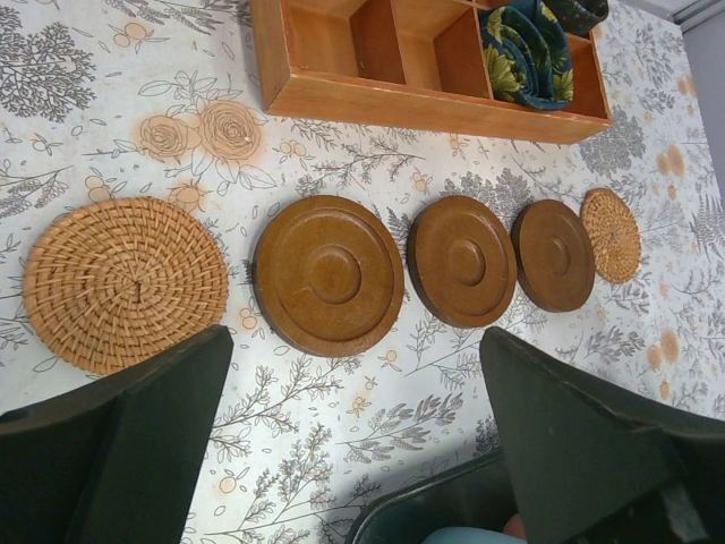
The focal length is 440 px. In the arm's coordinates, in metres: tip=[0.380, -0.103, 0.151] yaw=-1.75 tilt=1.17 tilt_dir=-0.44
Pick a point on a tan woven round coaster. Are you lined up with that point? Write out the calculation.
Tan woven round coaster: pixel (127, 274)
Going straight down, the gripper lands at: (239, 351)
Offset right in the picture ≈ -0.065 m
Offset up in the picture ≈ 0.039 m
Picture right, in the arm's axes = (cos(yaw), sin(yaw)) = (cos(-1.75), sin(-1.75)) = (-0.178, -0.984)
Picture up, in the arm's axes = (-sin(yaw), cos(yaw)) = (0.984, -0.178)
Move = offset right × picture right + offset up × picture up = -0.065 × (-0.178, -0.984) + 0.039 × (0.984, -0.178) = (0.050, 0.057) m
Goal = tip + move = (0.380, -0.103) + (0.050, 0.057) = (0.430, -0.046) m
Length of the move = √(0.050² + 0.057²) = 0.076 m
Lined up (within 0.02 m)? 0.076 ≥ 0.02, so no
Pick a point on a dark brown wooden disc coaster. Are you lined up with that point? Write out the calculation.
Dark brown wooden disc coaster: pixel (552, 244)
Going straight down, the gripper lands at: (239, 351)
Offset right in the picture ≈ 0.286 m
Offset up in the picture ≈ 0.108 m
Picture right, in the arm's axes = (cos(yaw), sin(yaw)) = (cos(-1.75), sin(-1.75)) = (-0.178, -0.984)
Picture up, in the arm's axes = (-sin(yaw), cos(yaw)) = (0.984, -0.178)
Move = offset right × picture right + offset up × picture up = 0.286 × (-0.178, -0.984) + 0.108 × (0.984, -0.178) = (0.055, -0.301) m
Goal = tip + move = (0.380, -0.103) + (0.055, -0.301) = (0.435, -0.404) m
Length of the move = √(0.055² + (-0.301)²) = 0.306 m
Lined up (within 0.02 m)? 0.306 ≥ 0.02, so no
